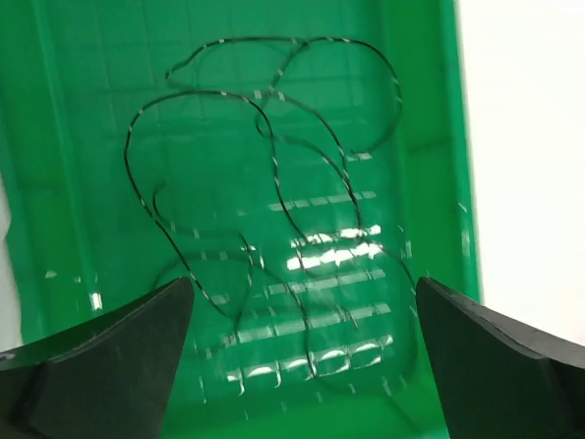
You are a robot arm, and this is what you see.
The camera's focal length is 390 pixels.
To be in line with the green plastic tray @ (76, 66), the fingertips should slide 12.5 centimeters left.
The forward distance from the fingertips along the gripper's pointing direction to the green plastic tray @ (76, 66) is 14.3 centimeters.
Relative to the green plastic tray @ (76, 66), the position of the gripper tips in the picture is lower.
